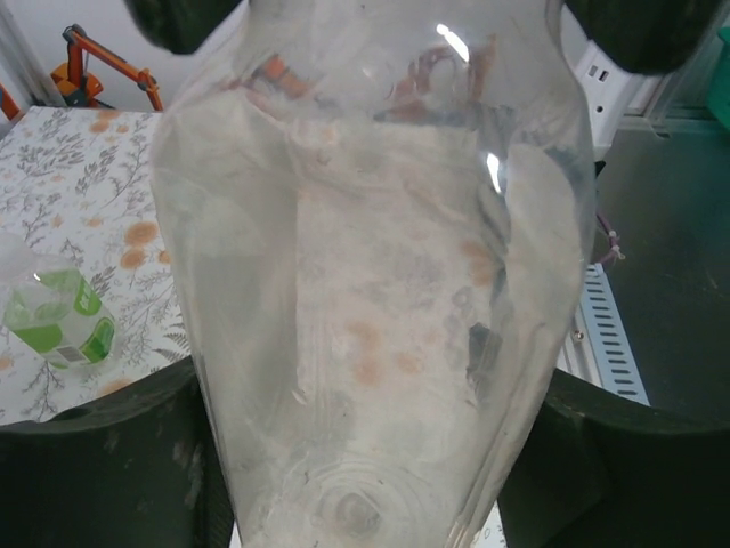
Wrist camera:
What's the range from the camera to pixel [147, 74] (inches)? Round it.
29 inches.

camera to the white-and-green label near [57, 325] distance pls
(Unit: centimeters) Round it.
36 centimeters.

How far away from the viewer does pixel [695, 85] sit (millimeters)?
690 millimeters.

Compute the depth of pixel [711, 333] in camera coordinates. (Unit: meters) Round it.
0.47 meters.

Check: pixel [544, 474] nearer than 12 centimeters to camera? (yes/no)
Yes.

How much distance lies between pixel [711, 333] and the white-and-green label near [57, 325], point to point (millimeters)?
631 millimeters.

